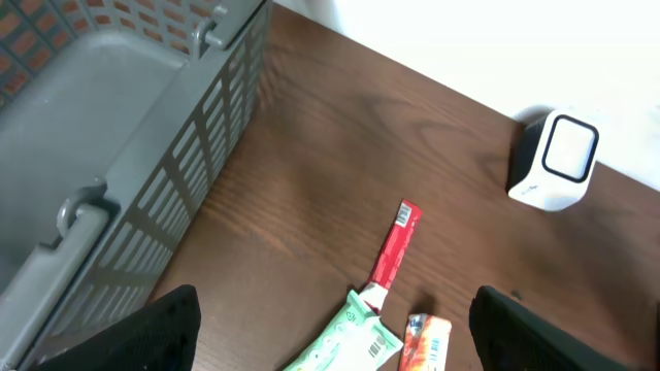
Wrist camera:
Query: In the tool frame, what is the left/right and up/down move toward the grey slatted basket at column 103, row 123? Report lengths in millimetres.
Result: Left by 273 millimetres, down by 35 millimetres
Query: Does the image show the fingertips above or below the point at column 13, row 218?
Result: Below
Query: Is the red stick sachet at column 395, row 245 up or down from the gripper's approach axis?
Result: Down
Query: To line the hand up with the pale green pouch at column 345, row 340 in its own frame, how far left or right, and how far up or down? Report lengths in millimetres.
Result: Right by 15 millimetres, down by 242 millimetres
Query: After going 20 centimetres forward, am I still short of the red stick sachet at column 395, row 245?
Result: Yes
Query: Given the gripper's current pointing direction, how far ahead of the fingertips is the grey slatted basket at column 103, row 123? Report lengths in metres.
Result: 0.318 metres
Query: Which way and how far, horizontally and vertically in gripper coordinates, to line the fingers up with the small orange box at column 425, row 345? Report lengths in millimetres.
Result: Right by 101 millimetres, down by 240 millimetres
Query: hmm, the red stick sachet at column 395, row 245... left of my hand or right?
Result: Right
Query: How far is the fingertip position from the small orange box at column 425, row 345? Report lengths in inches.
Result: 12.4 inches
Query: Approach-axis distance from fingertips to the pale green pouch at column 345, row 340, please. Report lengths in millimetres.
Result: 184 millimetres
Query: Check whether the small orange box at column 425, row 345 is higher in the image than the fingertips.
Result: No
